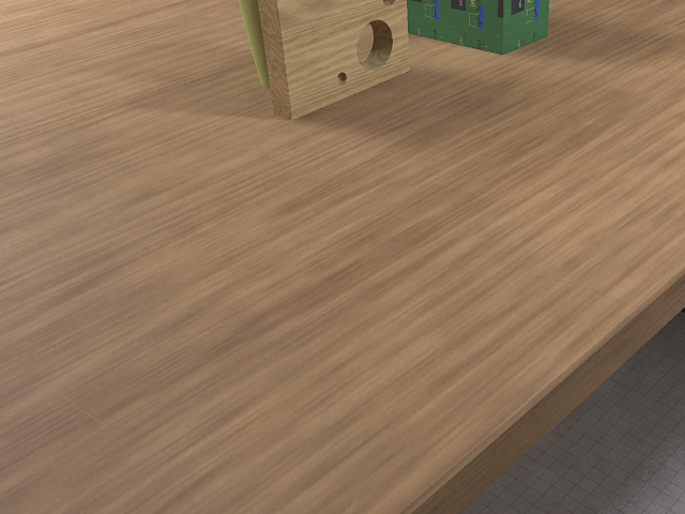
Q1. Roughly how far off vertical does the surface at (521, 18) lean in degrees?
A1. 0

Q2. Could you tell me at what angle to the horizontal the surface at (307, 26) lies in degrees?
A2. 90

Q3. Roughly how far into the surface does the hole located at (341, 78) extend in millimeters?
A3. 6

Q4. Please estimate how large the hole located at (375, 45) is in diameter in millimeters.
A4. 44

